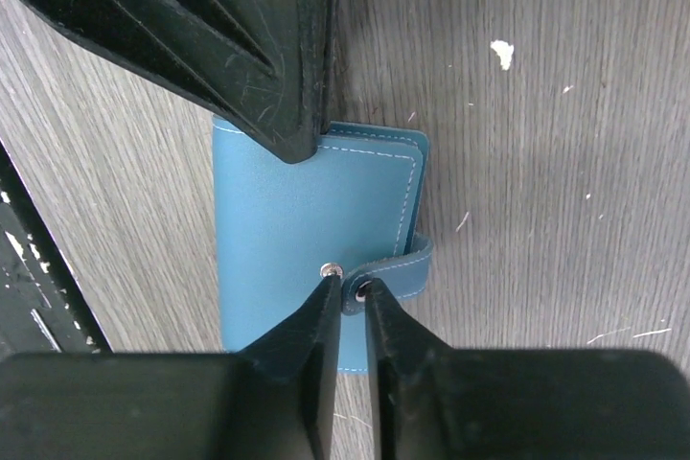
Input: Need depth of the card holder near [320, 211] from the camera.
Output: 0.146 m
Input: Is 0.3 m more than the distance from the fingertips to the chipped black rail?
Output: yes
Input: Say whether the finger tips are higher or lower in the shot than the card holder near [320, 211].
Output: lower
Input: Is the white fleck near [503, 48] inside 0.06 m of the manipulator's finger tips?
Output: no
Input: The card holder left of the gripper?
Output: yes
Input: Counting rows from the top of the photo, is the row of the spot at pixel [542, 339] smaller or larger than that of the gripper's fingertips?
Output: larger
